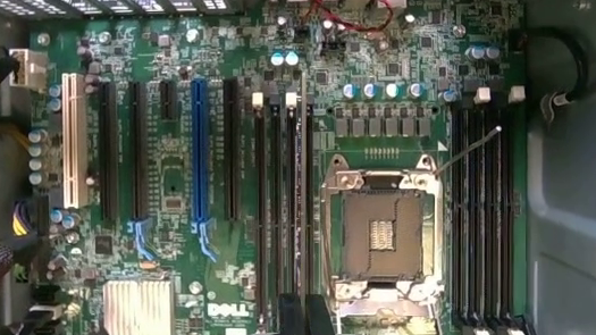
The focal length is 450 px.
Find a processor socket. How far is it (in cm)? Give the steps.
Position in the image: (380, 229)
Edges: (322, 228), (442, 228)
Span in pixels = 442 − 322 = 120 px
True span ≈ 7.6 cm
Distance = focal length × true span ÷ span in pixels = 450 × 7.6 ÷ 120 = 28.5 cm
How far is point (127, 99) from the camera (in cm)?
29.4
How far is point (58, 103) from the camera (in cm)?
29.0
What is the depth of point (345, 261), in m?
0.288
